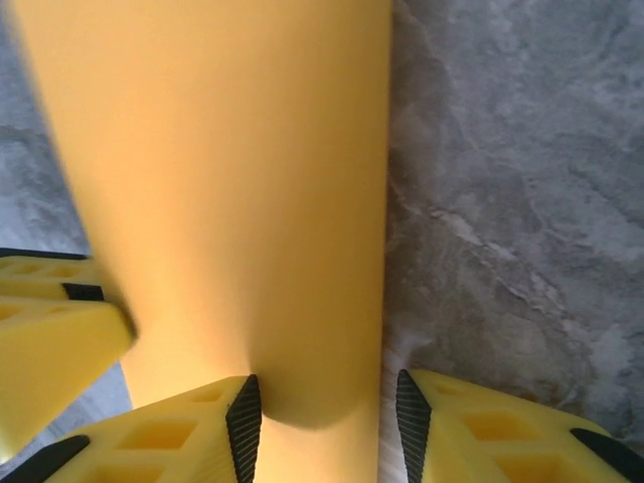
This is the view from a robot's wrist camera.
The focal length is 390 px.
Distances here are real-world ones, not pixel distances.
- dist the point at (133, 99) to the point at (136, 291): 5.0cm
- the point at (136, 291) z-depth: 10.4cm
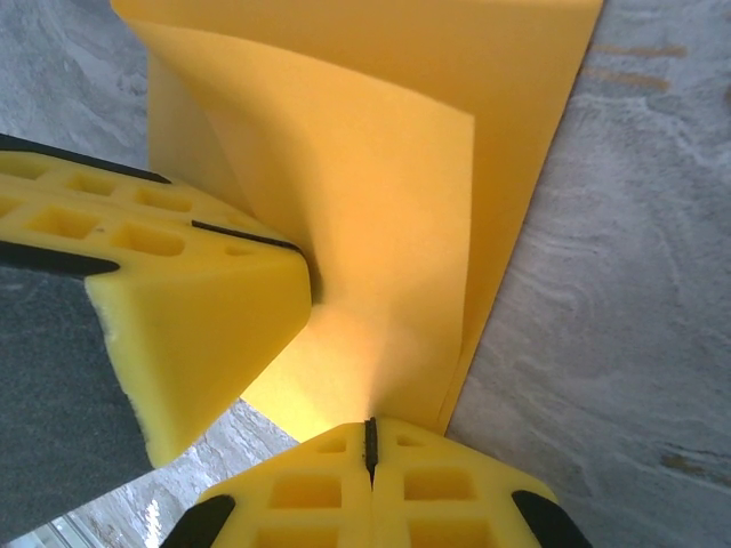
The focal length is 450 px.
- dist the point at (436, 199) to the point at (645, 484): 5.3cm
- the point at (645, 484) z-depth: 6.6cm
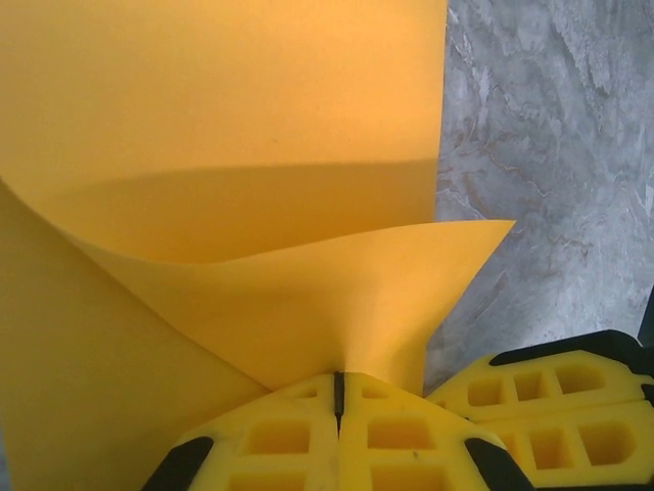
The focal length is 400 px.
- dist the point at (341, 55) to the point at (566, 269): 16.8cm
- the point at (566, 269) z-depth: 19.5cm
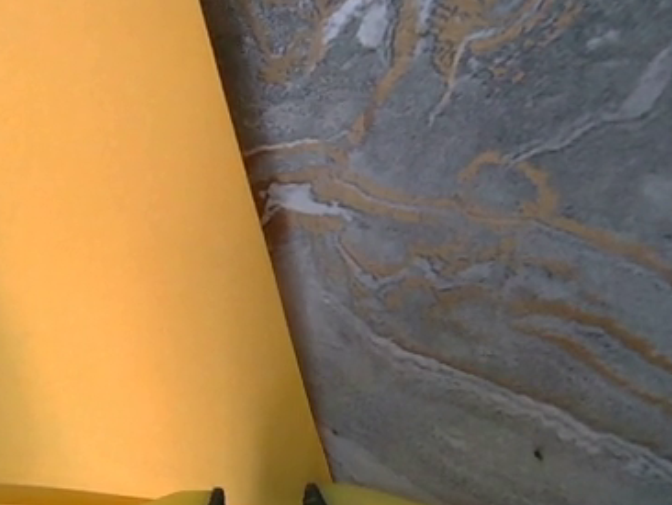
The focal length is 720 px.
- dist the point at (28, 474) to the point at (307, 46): 9.1cm
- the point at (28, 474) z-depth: 12.3cm
